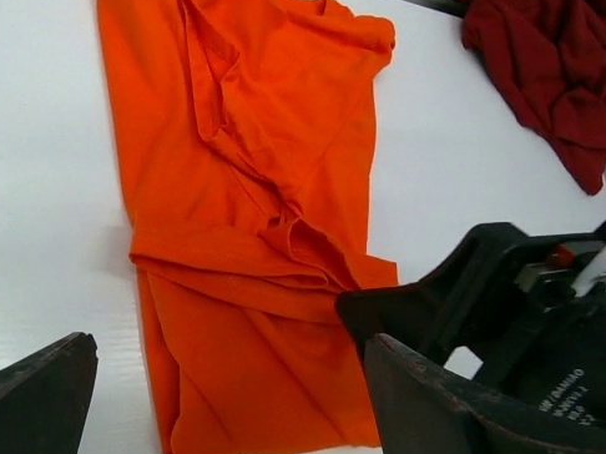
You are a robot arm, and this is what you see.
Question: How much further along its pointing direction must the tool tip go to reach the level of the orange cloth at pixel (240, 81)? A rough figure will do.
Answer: 280 mm

